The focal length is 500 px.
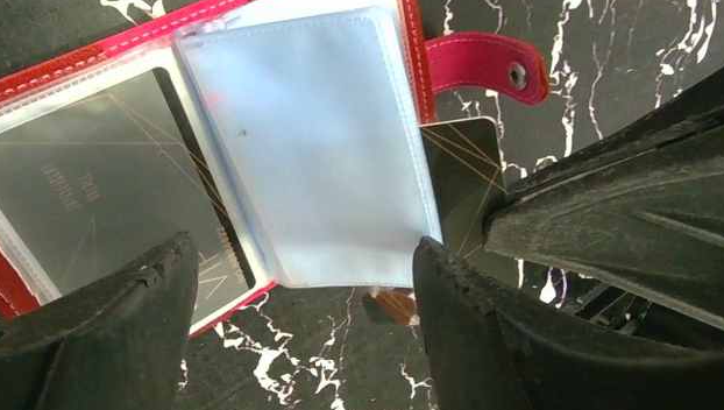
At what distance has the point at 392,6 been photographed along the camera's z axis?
0.530ft

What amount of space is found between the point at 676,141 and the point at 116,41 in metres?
0.14

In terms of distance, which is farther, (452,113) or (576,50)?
(576,50)

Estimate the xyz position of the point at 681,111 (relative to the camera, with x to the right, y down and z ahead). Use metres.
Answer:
(0.075, -0.022, 0.124)

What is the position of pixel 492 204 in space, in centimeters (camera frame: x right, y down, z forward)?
(3.5, 0.0, 14.0)

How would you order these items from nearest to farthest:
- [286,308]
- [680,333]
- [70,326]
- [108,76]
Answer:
[70,326], [108,76], [286,308], [680,333]

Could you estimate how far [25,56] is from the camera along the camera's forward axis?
4.61 inches

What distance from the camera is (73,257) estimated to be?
0.14 meters

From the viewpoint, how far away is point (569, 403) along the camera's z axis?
0.211ft

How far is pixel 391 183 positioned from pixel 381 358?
14.2cm

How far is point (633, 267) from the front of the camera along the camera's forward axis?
140 mm

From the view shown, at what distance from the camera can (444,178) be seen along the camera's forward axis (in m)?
0.13

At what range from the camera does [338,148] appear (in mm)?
132

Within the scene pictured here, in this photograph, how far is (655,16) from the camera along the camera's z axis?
265 mm

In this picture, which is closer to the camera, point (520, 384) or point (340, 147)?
point (520, 384)

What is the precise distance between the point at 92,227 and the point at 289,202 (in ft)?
0.19

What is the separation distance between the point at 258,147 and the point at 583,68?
18.1 cm

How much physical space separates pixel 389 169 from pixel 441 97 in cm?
8.3

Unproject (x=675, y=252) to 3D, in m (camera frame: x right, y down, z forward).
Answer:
(0.078, 0.012, 0.134)

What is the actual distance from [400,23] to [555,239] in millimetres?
83

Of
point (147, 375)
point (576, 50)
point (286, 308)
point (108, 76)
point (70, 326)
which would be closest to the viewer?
point (70, 326)

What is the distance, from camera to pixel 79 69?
0.12 m
